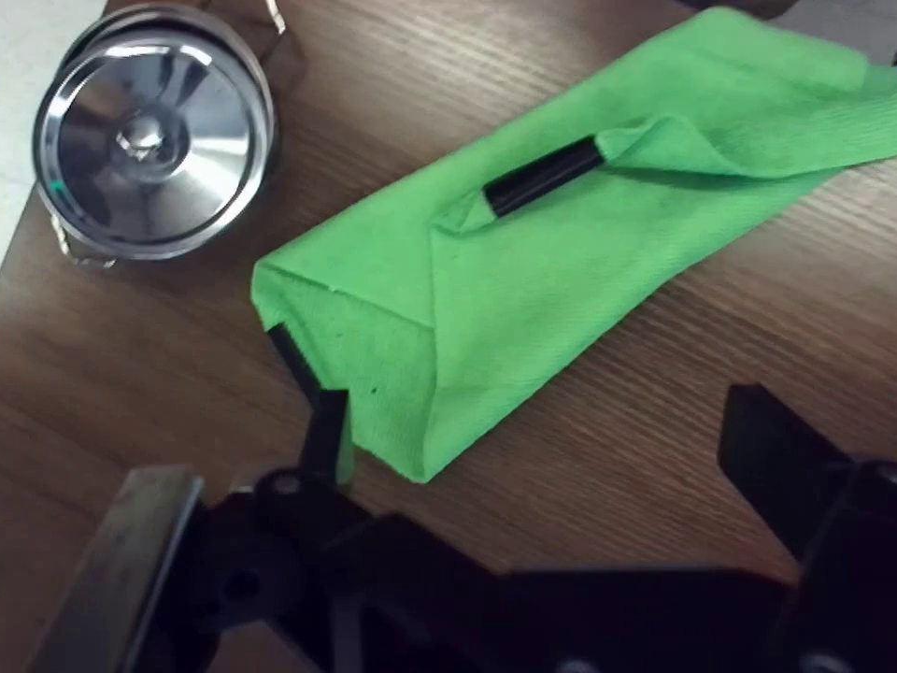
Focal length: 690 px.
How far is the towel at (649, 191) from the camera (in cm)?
28.8
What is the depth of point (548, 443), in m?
0.311
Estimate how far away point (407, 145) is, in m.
0.308
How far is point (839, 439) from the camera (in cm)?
29.4
